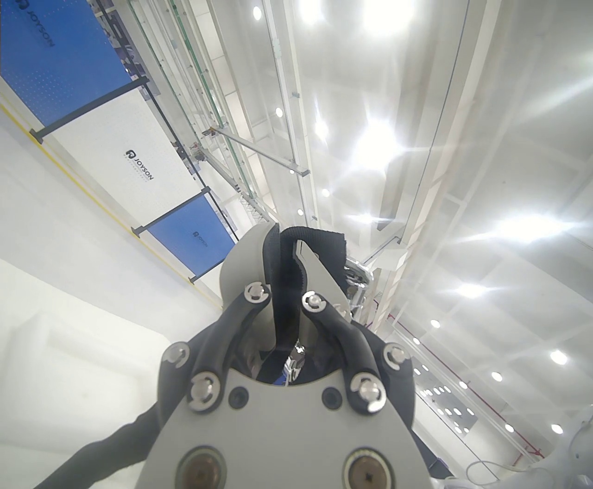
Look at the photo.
Does the point at <110, 134> lie farther from the camera than the point at <388, 119>?
no
Depth comparison between the point at <440, 449> and the point at <130, 195>: which is farther?
the point at <440, 449>
Is the point at <528, 262> more distant from the camera than 2 meters?
yes
